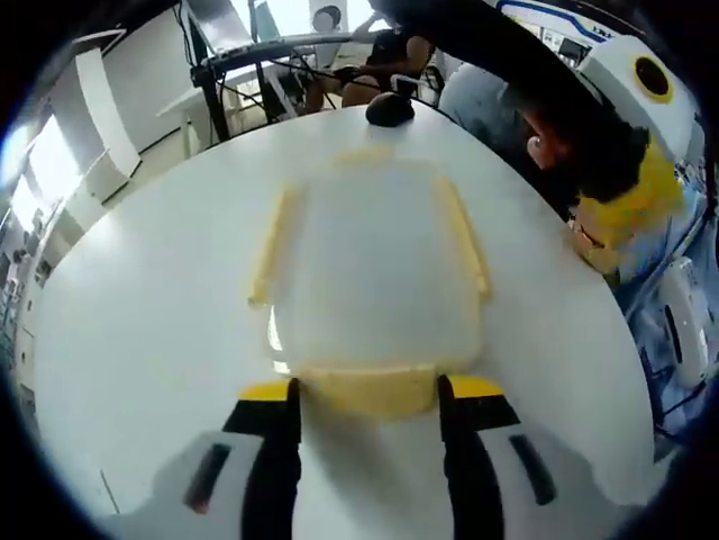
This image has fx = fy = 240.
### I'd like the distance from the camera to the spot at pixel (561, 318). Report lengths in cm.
about 13.2 cm

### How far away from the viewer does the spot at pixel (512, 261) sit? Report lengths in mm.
about 161 mm

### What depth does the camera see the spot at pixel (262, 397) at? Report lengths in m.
about 0.084 m

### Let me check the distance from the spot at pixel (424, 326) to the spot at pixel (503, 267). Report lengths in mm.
about 81 mm

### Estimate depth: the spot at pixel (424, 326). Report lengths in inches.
about 5.4 in

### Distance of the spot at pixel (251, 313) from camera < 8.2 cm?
no

